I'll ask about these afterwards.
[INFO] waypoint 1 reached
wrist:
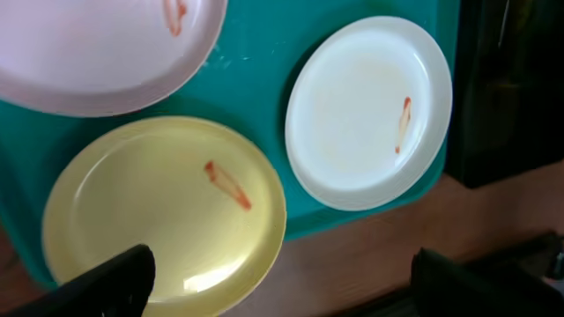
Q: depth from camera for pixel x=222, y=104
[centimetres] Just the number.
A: 25.5
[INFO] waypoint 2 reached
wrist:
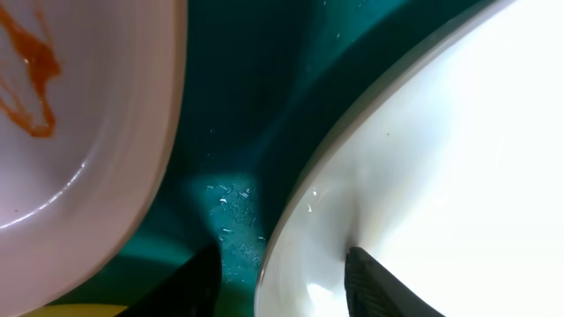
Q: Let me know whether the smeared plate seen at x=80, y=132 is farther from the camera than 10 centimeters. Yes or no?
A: No.
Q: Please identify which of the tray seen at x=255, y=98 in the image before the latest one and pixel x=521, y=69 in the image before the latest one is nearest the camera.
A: tray seen at x=255, y=98 in the image before the latest one
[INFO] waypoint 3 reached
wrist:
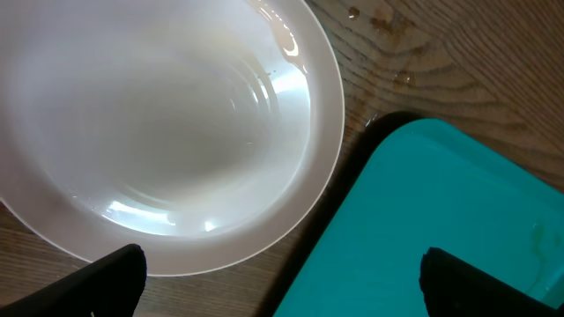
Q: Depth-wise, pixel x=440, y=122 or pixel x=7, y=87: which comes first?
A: pixel x=7, y=87
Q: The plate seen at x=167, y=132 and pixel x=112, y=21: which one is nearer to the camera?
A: pixel x=112, y=21
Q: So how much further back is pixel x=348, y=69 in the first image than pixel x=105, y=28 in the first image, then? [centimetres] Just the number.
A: 7.5
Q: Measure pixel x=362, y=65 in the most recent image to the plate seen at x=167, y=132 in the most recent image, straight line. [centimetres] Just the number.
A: 13.9
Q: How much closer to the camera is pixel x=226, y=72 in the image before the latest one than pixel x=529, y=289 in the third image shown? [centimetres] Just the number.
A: 31.0
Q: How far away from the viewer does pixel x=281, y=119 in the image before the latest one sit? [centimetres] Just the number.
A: 7.4
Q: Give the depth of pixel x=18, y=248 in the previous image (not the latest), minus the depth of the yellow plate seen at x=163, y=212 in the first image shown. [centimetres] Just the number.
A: -18.2
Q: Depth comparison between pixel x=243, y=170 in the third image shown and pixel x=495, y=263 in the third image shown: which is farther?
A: pixel x=495, y=263 in the third image shown
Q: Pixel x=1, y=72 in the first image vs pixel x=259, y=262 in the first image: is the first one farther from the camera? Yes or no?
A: No.
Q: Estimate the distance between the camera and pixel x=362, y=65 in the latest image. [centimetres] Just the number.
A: 20.0
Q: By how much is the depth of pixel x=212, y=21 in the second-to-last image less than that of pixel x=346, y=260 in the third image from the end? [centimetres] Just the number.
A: 30.4
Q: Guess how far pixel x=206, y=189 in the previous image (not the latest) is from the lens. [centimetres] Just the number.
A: 8.4
